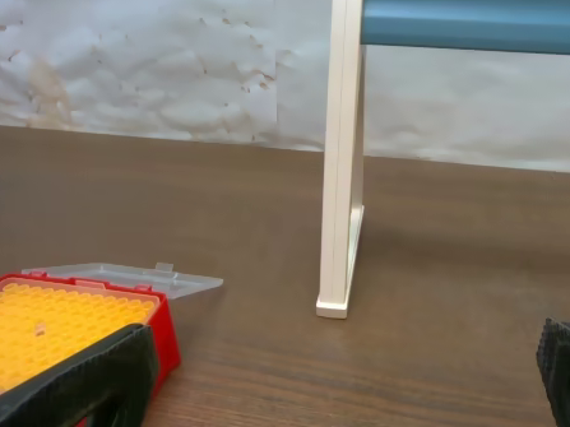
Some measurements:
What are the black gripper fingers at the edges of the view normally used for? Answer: Grasping and holding objects
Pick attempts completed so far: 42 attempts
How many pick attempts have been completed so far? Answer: 42 attempts
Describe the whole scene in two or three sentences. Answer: A brown wood-grain tabletop holds a red box with a bumpy yellow-orange top and a clear plastic lid at the lower left. A pale upright post with a blue horizontal piece at its top stands right of centre, and a crinkled white sheet covers the background. Black gripper fingers show at the lower left and right edges.
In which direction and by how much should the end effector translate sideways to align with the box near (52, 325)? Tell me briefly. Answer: 18.8 cm left to line up with the box near (52, 325).
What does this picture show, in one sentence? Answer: It shows a wooden surface with a red and yellow-orange box on the left and a pale stand supporting a blue bar on the right, in front of a wrinkled white backdrop.
